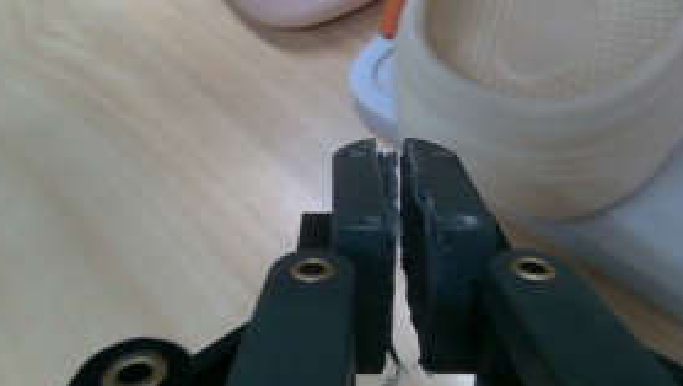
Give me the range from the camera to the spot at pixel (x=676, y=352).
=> 14.7 cm, roughly.
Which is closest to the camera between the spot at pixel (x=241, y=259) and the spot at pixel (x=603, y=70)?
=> It looks like the spot at pixel (x=603, y=70) is nearer.
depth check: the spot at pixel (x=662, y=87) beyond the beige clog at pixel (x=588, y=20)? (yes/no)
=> No
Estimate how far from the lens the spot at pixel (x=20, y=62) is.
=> The spot at pixel (x=20, y=62) sits about 26.9 cm away.
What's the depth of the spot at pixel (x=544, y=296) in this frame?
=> That's 6.6 cm.
